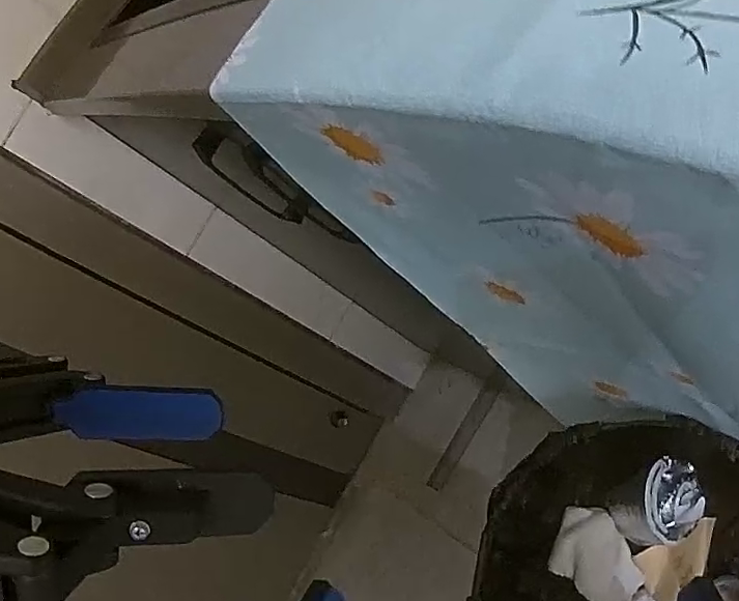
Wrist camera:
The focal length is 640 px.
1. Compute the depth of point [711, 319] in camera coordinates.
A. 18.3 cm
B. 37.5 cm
A
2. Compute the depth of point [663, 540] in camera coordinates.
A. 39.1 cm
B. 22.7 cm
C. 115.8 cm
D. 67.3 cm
A
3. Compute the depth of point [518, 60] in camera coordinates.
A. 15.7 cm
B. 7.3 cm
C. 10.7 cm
A
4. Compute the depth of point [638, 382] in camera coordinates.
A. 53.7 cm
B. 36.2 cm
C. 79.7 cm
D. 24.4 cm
B
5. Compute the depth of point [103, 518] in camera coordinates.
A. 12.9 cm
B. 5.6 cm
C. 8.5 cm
A
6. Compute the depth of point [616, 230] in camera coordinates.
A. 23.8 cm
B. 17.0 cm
B
